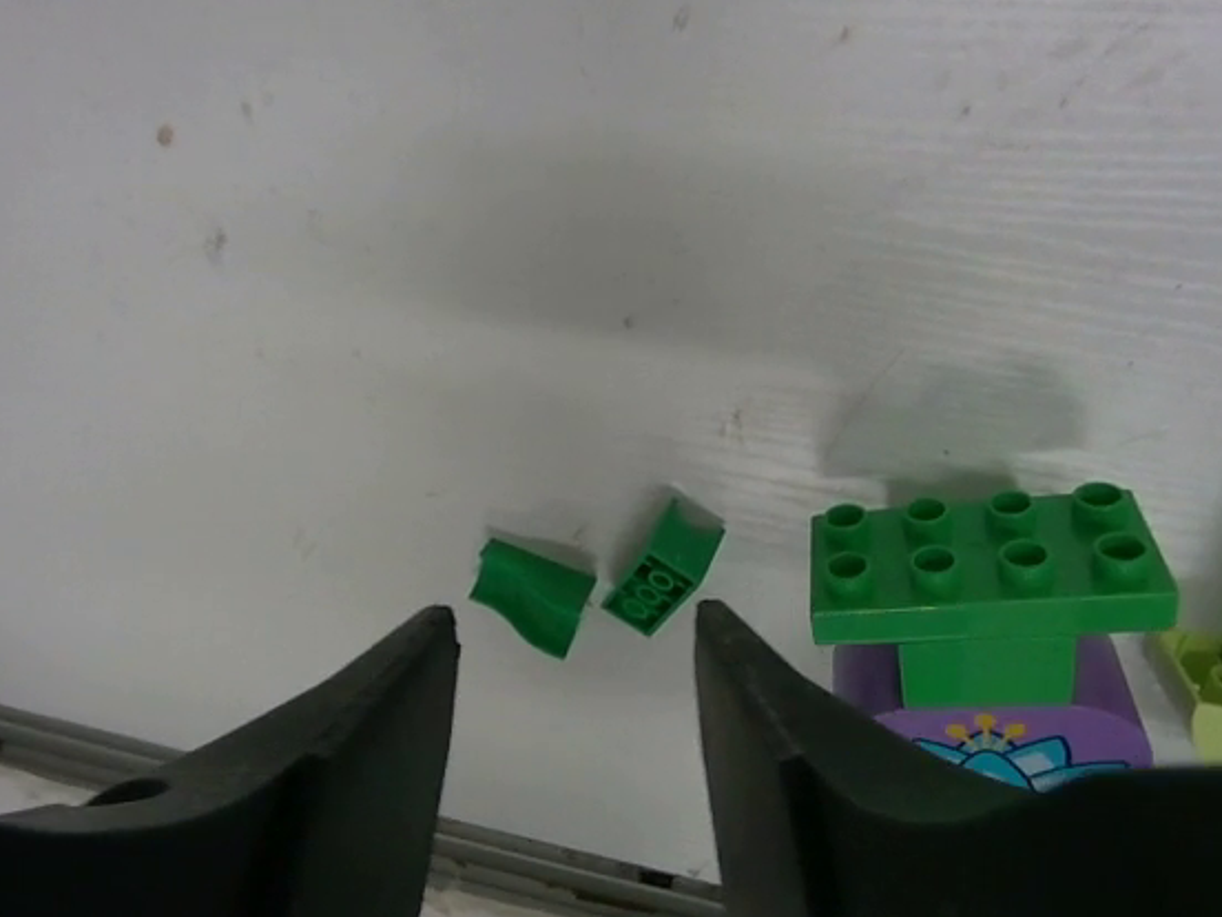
The estimate for the length of the green brick at pixel (1003, 568) is 2.5 in.
